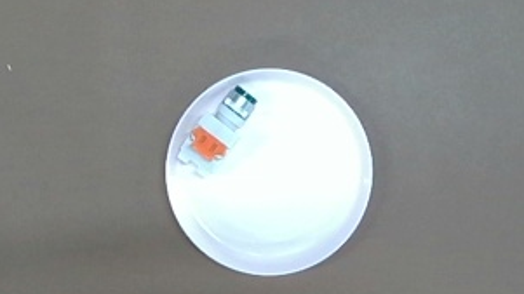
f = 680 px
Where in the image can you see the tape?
tape not found
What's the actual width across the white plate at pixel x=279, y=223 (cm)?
~18.5 cm
